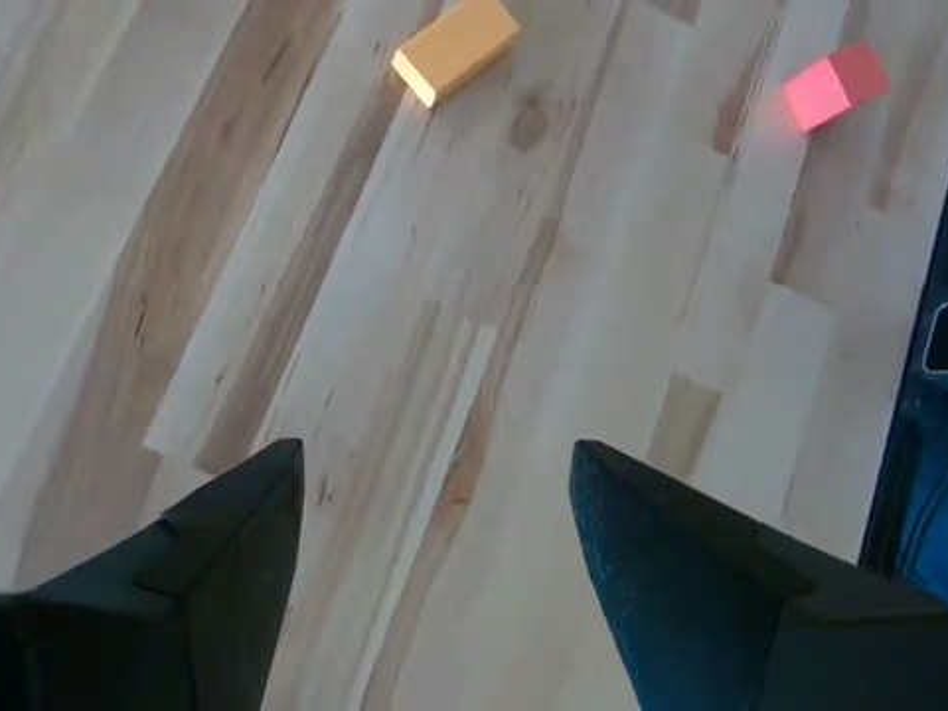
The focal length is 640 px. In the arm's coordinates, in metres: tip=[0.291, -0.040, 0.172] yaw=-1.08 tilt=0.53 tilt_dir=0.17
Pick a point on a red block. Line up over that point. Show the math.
Red block: pixel (844, 79)
Where the gripper would land: (340, 464)
Error right in the picture ≈ 0.258 m
Error up in the picture ≈ 0.198 m
Picture right, in the arm's axes = (cos(yaw), sin(yaw)) = (cos(-1.08), sin(-1.08)) = (0.471, -0.882)
Picture up, in the arm's axes = (-sin(yaw), cos(yaw)) = (0.882, 0.471)
Move = error right · picture right + error up · picture up = 0.258 · (0.471, -0.882) + 0.198 · (0.882, 0.471) = (0.296, -0.134) m
Goal = tip + move = (0.291, -0.040) + (0.296, -0.134) = (0.587, -0.174) m
Length of the move = √(0.296² + (-0.134)²) = 0.325 m
Lined up before moving (within 0.02 m)? 0.325 ≥ 0.02, so no
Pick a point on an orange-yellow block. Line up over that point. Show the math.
Orange-yellow block: pixel (461, 42)
Where the gripper would land: (340, 464)
Error right in the picture ≈ 0.055 m
Error up in the picture ≈ 0.202 m
Picture right, in the arm's axes = (cos(yaw), sin(yaw)) = (cos(-1.08), sin(-1.08)) = (0.471, -0.882)
Picture up, in the arm's axes = (-sin(yaw), cos(yaw)) = (0.882, 0.471)
Move = error right · picture right + error up · picture up = 0.055 · (0.471, -0.882) + 0.202 · (0.882, 0.471) = (0.204, 0.047) m
Goal = tip + move = (0.291, -0.040) + (0.204, 0.047) = (0.495, 0.007) m
Length of the move = √(0.204² + 0.047²) = 0.209 m
Lined up before moving (within 0.02 m)? 0.209 ≥ 0.02, so no
